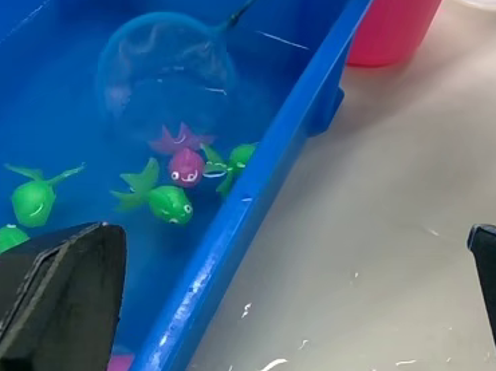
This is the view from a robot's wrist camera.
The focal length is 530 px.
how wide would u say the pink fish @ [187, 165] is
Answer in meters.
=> Approx. 0.017 meters.
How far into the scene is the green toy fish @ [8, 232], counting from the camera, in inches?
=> Approx. 9.1 inches.
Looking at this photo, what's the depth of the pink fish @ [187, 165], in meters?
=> Approx. 0.251 meters.
